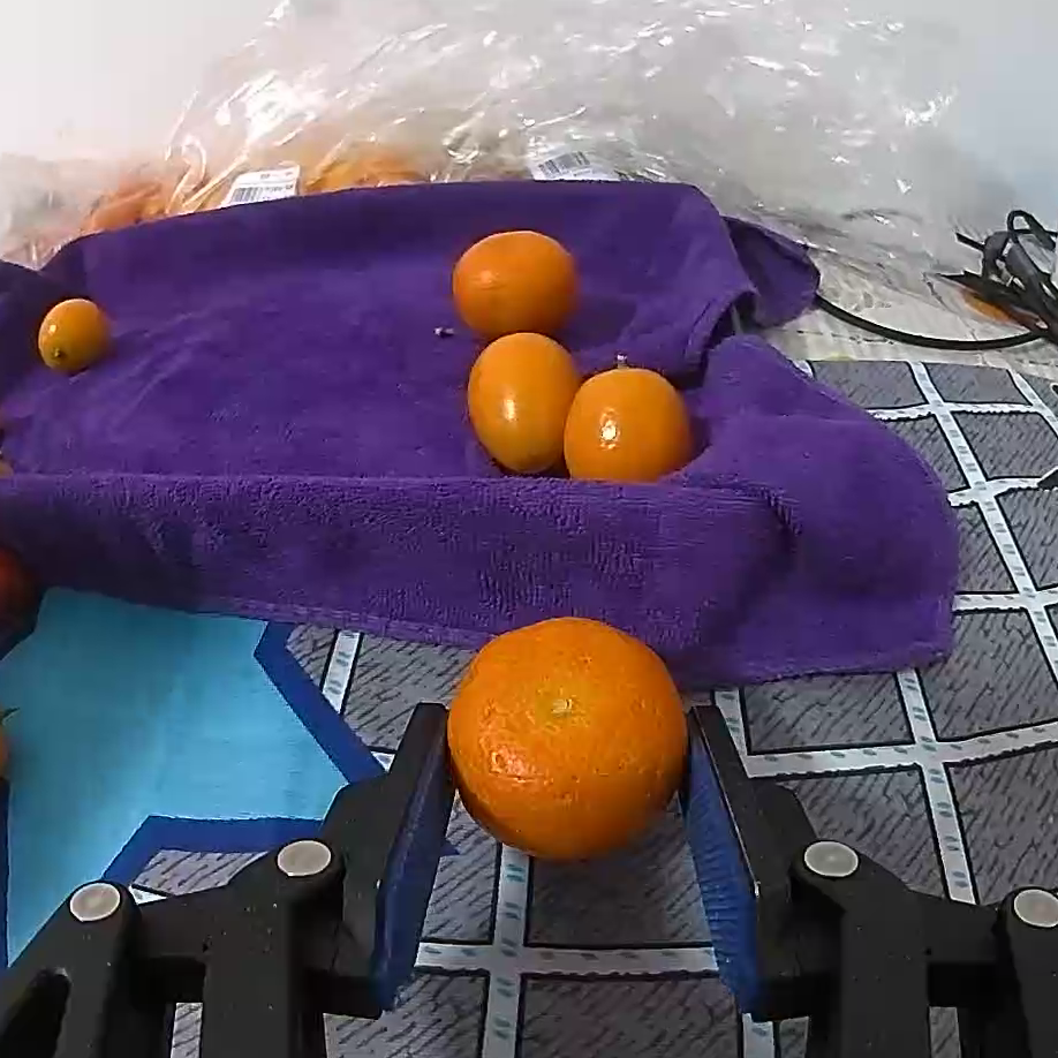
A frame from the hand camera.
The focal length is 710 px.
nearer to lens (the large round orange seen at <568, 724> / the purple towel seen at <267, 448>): the large round orange
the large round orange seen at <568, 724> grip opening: 1.4 inches
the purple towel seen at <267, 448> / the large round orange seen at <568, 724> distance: 5.8 inches
